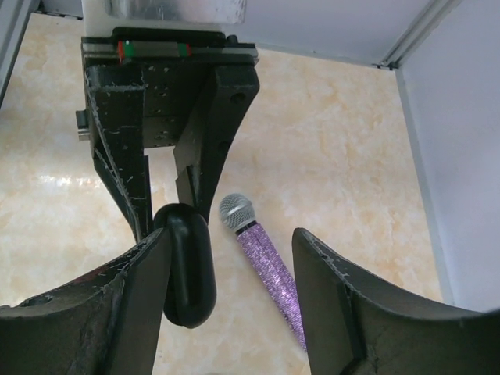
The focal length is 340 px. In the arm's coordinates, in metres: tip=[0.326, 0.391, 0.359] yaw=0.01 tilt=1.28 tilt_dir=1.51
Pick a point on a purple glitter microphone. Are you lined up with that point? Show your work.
Purple glitter microphone: pixel (237, 211)
Going straight down, the gripper lands at: (173, 301)
Gap right in the image ~ 0.073 m
Gap up in the image ~ 0.116 m
Image right, in the arm's axes = (cos(yaw), sin(yaw)) = (cos(0.01), sin(0.01)) = (1.000, 0.010)
Image up, in the arm's axes = (-sin(yaw), cos(yaw)) = (-0.010, 1.000)
Move = gap right * image right + gap up * image up = 0.073 * (1.000, 0.010) + 0.116 * (-0.010, 1.000) = (0.072, 0.117) m
Goal = tip + move = (0.326, 0.391) + (0.072, 0.117) = (0.398, 0.508) m
Distance to move = sqrt(0.072**2 + 0.117**2) = 0.137 m
Lined up (within 0.02 m)? 0.137 >= 0.02, so no
